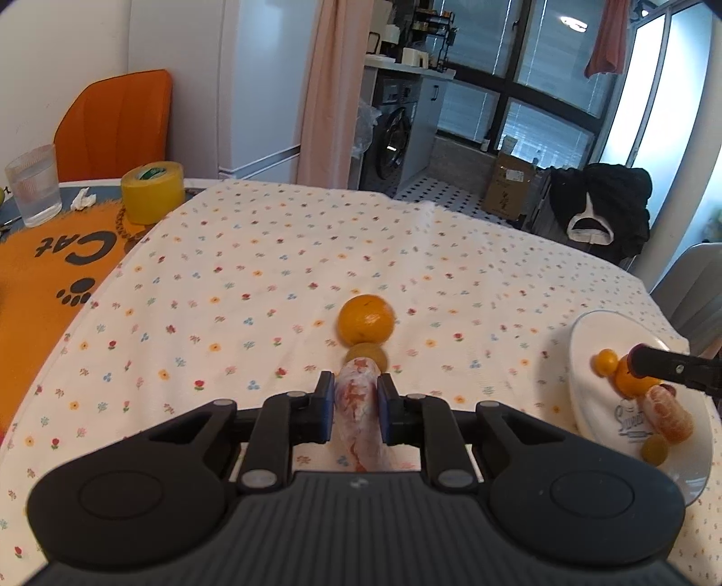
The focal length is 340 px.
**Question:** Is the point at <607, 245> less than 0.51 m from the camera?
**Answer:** no

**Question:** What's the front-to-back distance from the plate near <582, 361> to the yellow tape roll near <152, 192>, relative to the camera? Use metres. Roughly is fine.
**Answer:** around 0.07 m

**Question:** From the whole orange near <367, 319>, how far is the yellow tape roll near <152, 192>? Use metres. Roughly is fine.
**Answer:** around 0.28 m

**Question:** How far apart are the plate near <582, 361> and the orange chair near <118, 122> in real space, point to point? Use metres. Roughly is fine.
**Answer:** around 1.13 m

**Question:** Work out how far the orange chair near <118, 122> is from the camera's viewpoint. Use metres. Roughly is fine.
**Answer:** around 0.68 m

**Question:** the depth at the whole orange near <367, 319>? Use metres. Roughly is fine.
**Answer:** around 0.22 m

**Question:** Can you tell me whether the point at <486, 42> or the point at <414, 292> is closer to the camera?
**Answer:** the point at <414, 292>

